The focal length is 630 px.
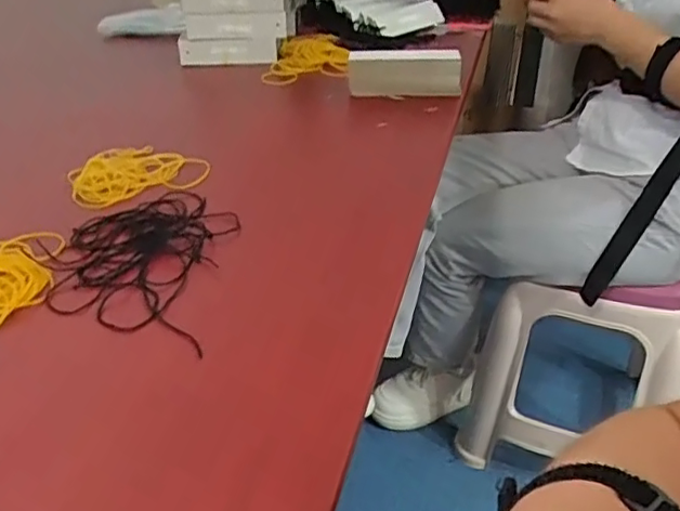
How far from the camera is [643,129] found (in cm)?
93.9

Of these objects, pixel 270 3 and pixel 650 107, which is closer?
pixel 270 3

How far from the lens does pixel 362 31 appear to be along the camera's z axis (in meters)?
0.95

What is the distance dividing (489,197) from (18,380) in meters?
0.84

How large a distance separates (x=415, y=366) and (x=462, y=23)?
28.02 inches

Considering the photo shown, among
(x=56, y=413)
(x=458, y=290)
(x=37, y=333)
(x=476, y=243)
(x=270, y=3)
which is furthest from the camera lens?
(x=458, y=290)

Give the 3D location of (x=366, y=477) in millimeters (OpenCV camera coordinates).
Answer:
(52, 438, 1249)

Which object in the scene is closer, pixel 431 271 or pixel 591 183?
pixel 591 183

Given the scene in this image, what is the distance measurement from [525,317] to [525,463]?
339mm

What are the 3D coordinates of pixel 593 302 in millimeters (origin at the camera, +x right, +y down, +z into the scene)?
(405, 75, 1012)

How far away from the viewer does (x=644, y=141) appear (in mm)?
941

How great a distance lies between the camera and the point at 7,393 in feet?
1.20

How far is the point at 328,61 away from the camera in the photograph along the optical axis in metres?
0.86

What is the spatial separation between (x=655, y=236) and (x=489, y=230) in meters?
0.24

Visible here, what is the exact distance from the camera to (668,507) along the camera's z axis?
25.2cm

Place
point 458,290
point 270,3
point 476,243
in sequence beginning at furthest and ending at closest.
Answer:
point 458,290 > point 476,243 > point 270,3

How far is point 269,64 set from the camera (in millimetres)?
850

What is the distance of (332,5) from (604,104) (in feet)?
1.55

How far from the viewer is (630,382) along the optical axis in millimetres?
1510

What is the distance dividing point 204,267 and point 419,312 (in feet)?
2.60

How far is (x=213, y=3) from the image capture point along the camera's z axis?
82.5 cm

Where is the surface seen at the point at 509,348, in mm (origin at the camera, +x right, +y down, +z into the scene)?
(313, 171, 1170)

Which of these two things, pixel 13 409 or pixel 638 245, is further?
pixel 638 245
